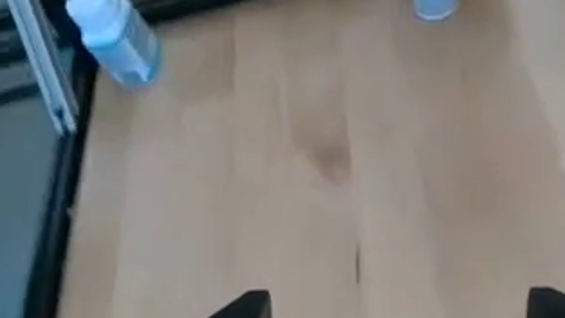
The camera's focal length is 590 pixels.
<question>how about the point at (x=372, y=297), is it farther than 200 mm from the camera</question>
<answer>yes</answer>
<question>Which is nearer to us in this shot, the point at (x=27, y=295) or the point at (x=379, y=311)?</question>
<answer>The point at (x=379, y=311).</answer>
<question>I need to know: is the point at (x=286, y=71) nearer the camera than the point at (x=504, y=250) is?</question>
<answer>no</answer>
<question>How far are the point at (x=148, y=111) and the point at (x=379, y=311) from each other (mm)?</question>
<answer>Approximately 287 mm.</answer>
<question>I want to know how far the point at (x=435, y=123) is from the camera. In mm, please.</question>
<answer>It's 428 mm away.</answer>
